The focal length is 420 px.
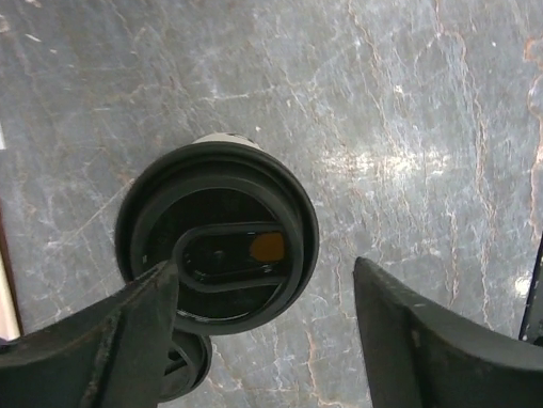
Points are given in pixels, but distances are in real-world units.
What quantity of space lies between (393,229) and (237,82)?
0.155 m

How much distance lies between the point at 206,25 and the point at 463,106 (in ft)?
0.585

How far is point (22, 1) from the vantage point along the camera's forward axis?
247 mm

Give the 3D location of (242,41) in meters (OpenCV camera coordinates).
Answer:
(-0.018, -0.102, 0.263)

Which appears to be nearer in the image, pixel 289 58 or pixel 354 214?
pixel 289 58

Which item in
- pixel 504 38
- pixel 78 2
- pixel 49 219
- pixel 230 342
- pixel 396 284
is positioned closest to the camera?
pixel 396 284

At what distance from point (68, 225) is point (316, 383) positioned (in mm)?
239

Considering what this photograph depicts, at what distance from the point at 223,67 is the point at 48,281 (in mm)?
203

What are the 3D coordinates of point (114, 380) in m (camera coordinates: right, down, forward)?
(-0.033, 0.037, 0.085)

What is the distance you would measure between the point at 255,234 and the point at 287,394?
241 mm

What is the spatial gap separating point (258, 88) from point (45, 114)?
0.139 meters

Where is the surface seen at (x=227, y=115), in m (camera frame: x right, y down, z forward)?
(-0.029, -0.058, 0.278)

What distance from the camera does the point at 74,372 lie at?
6.8 centimetres

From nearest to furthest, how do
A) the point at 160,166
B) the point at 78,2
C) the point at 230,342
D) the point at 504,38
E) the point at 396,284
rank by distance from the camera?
1. the point at 396,284
2. the point at 160,166
3. the point at 78,2
4. the point at 504,38
5. the point at 230,342

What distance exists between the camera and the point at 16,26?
0.825ft

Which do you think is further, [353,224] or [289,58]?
[353,224]

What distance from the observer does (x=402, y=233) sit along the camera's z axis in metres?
0.315

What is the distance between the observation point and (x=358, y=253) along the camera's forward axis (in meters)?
0.319

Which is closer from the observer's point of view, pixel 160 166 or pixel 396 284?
pixel 396 284

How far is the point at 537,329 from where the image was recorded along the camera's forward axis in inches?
13.90

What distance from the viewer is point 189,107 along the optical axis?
0.274 metres

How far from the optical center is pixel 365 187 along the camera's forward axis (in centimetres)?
30.1

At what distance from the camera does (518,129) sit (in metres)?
0.294
